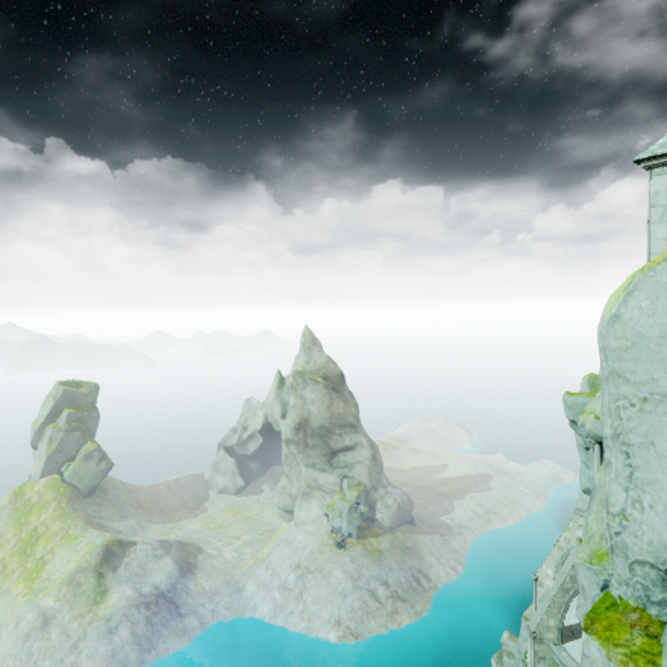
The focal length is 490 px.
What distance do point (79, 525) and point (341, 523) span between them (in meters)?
35.8

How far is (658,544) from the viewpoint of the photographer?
535 centimetres

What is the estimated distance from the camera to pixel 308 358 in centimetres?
7670

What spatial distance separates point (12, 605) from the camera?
54.3 m

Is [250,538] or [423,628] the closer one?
[423,628]

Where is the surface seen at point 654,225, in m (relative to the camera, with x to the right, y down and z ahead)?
(14.08, -4.74, 22.41)

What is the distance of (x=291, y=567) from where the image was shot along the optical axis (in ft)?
198

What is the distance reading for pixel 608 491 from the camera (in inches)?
236

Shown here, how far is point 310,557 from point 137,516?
30.8m

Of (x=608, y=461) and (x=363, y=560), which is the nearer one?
(x=608, y=461)

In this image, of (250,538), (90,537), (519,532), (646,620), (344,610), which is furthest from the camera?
(519,532)

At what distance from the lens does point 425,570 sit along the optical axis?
65.1 meters

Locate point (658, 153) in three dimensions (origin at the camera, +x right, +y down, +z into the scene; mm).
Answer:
(13860, -7668, 21811)

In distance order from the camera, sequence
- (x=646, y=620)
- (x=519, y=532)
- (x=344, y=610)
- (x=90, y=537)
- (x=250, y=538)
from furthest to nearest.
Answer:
(x=519, y=532) > (x=250, y=538) > (x=90, y=537) > (x=344, y=610) > (x=646, y=620)

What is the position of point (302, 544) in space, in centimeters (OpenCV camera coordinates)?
(-434, 2783, 6295)

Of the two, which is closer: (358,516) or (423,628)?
(423,628)

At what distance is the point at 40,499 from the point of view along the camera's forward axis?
66.9 m

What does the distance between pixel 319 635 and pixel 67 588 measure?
29.2 m

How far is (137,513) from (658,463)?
269ft

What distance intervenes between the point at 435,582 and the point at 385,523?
31.1ft

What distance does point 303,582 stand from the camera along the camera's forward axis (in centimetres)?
5843

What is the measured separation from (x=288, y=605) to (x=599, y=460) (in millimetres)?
42189

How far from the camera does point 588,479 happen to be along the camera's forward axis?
35.3m
